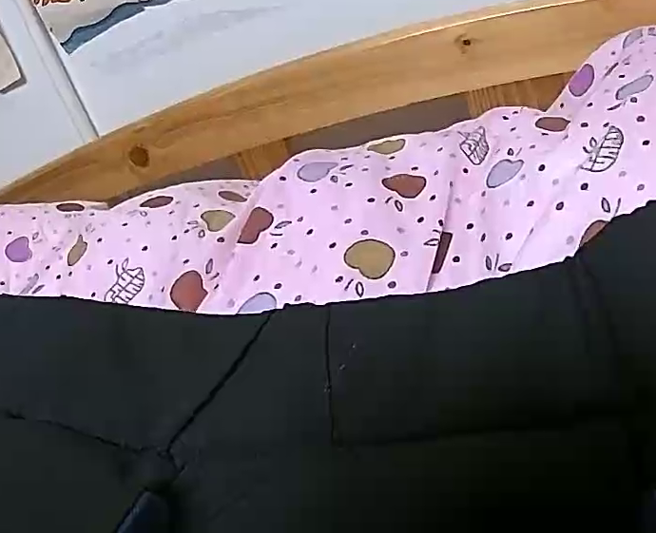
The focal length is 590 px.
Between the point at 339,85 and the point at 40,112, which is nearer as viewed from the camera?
the point at 339,85

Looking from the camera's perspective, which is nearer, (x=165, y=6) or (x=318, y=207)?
(x=318, y=207)

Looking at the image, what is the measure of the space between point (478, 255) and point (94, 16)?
455mm

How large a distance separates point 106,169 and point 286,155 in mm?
170

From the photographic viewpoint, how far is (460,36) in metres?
0.372

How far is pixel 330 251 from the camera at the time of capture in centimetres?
21.0

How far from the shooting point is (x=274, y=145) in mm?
451

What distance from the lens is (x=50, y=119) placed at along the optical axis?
54.8 cm

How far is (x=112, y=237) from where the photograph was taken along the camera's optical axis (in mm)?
280

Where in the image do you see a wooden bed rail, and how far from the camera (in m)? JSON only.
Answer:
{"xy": [488, 66], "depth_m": 0.378}

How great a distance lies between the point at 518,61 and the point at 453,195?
0.209 meters

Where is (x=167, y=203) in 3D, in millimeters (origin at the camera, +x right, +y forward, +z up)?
(-80, 286, 32)

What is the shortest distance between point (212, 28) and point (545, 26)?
0.889 ft

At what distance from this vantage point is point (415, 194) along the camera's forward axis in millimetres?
223

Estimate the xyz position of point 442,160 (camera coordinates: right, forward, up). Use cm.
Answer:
(4.7, 23.8, 4.5)

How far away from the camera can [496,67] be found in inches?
14.81

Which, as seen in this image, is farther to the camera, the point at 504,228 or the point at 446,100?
the point at 446,100

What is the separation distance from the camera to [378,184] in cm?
23.4
